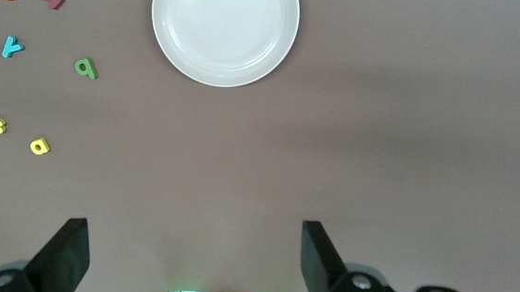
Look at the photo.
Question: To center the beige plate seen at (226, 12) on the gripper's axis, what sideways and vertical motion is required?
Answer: 2 cm right, then 14 cm up.

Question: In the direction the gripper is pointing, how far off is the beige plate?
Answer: 36 cm.

